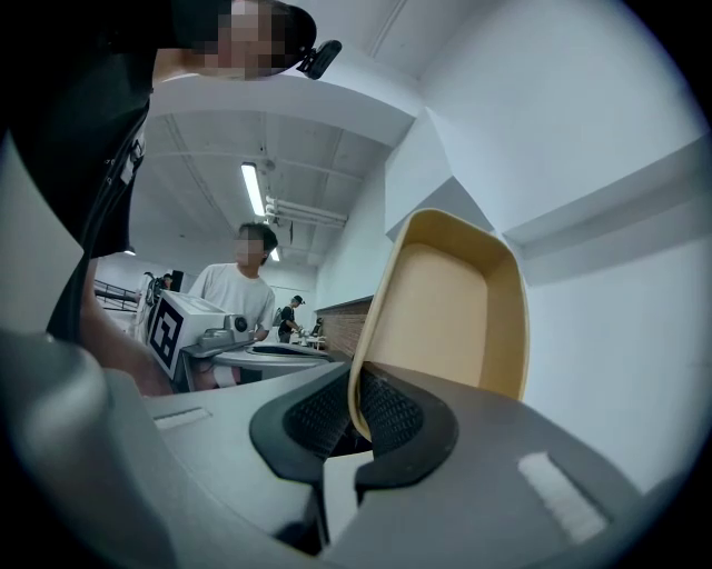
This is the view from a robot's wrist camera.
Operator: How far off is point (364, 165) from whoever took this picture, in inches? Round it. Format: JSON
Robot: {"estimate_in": 78}
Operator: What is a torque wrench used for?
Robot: It is used to tighten bolts or nuts to a specific torque.
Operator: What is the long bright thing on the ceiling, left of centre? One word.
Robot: Light
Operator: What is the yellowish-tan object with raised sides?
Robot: It is a shallow rectangular tray or bin with rounded corners.
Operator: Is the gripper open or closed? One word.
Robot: Closed
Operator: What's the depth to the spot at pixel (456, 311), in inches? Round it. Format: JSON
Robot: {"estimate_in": 6}
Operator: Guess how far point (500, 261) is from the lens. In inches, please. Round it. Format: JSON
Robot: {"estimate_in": 6}
